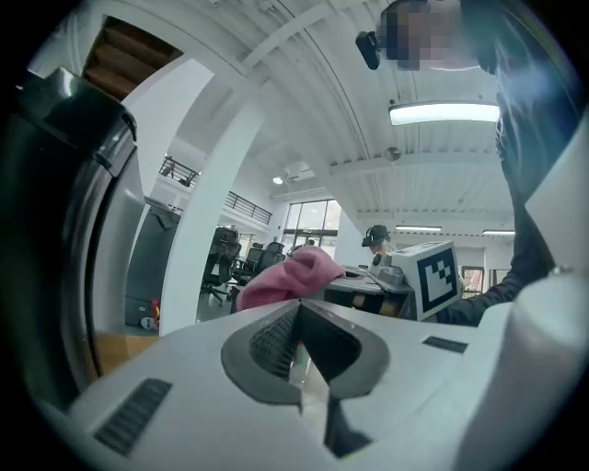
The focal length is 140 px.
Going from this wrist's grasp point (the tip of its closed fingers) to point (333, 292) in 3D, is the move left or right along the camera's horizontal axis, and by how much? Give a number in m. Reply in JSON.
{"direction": "right", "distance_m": 0.028}

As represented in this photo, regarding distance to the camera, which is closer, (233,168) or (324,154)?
(233,168)

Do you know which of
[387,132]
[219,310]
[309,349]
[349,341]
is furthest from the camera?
[219,310]

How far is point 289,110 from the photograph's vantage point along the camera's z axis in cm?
132.7

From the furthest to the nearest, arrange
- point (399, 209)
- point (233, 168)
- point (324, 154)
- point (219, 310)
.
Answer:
point (399, 209), point (324, 154), point (219, 310), point (233, 168)

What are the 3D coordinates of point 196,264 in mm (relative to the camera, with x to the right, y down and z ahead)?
(-632, 205, 746)

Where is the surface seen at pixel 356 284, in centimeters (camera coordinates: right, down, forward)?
(5.8, 5.3, 12.7)

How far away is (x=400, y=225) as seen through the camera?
3.05 m

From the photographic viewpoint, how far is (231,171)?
90.1 cm

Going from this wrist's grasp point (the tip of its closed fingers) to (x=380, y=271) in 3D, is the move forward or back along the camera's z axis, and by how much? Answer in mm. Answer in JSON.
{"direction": "forward", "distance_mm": 38}

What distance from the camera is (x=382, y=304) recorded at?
0.375 feet

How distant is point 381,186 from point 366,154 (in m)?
0.90

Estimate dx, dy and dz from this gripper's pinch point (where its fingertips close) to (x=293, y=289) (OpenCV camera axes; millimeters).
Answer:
(-12, 4, 22)

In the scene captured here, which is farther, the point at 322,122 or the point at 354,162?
the point at 354,162

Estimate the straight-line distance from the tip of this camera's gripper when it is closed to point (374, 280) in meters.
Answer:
0.09

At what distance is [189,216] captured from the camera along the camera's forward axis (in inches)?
27.67

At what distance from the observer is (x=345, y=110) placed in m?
1.27

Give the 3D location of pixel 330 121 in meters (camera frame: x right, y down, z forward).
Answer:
(0.424, -1.412, 1.483)

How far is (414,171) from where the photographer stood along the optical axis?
1.77 meters

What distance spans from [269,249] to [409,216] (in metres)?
3.40

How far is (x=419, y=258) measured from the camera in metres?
0.10

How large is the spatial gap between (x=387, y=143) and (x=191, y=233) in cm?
235.9

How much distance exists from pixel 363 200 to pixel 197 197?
127.54 inches

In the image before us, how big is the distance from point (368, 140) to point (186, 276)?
241.4 cm

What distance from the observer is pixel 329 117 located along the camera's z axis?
1.42 m

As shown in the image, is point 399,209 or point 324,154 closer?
point 324,154

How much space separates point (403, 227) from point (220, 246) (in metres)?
3.95
